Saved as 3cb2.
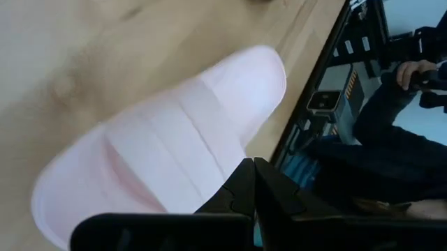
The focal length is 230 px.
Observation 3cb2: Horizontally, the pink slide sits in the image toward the left.
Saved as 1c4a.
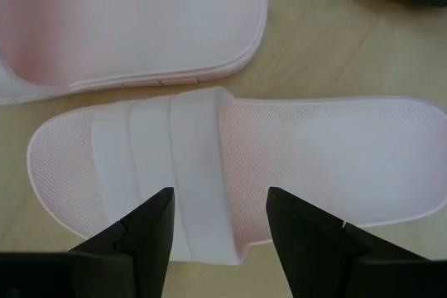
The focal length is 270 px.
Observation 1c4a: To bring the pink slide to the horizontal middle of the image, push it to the left.
